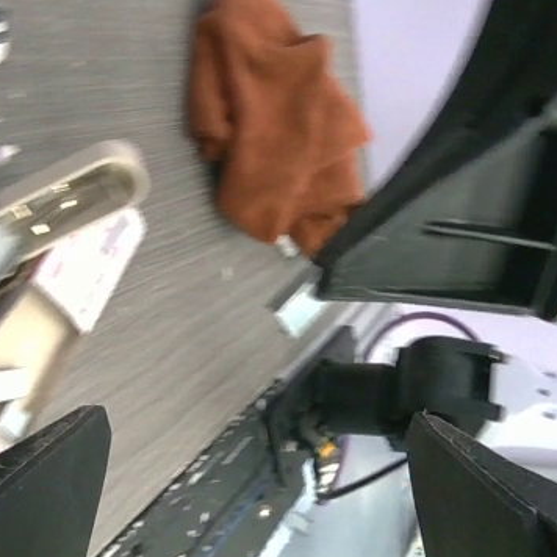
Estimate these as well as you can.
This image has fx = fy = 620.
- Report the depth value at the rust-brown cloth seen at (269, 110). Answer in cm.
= 38.7
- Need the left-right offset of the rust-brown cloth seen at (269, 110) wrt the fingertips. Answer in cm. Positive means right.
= +0.5
